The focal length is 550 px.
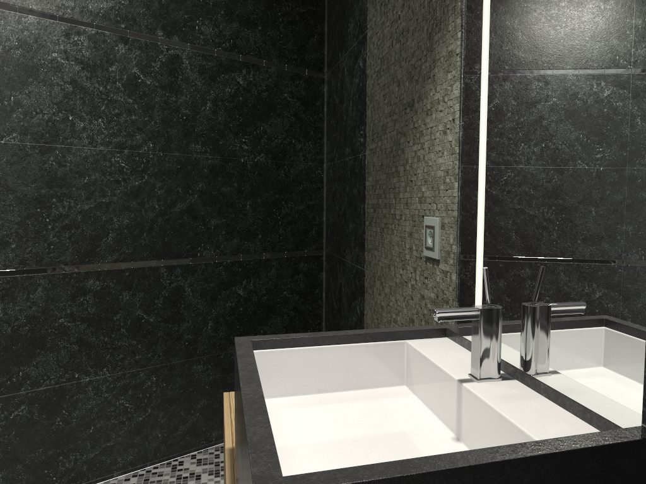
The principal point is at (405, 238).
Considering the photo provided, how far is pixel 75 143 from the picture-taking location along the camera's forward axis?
2531 mm

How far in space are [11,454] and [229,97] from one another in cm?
200

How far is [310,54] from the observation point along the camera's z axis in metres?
3.41

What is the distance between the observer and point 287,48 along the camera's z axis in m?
3.30

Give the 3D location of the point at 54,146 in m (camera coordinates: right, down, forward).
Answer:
(-1.58, -0.41, 2.47)

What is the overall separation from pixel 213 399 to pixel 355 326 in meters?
0.99

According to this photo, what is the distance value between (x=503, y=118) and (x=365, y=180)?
140 cm

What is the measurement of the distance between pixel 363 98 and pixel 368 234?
650 millimetres

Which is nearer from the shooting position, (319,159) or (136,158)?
(136,158)

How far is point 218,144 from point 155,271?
760 millimetres

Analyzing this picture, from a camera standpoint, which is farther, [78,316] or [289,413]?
[78,316]

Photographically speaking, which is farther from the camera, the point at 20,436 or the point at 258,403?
the point at 20,436

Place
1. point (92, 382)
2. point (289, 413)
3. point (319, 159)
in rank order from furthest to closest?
point (319, 159) → point (92, 382) → point (289, 413)

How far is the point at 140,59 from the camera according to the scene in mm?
2710

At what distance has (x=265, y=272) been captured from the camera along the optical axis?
328 cm

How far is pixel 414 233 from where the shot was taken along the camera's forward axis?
6.38ft

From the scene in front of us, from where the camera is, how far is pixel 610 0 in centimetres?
90

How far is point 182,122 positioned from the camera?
288cm

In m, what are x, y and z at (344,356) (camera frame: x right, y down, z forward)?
(-0.16, 0.31, 1.46)

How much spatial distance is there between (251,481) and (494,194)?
818mm

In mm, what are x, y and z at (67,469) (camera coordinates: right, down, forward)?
(-1590, 1091, 2591)

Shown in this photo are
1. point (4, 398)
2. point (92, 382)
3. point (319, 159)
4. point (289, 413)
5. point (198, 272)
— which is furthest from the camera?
point (319, 159)

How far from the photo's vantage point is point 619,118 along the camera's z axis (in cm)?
89
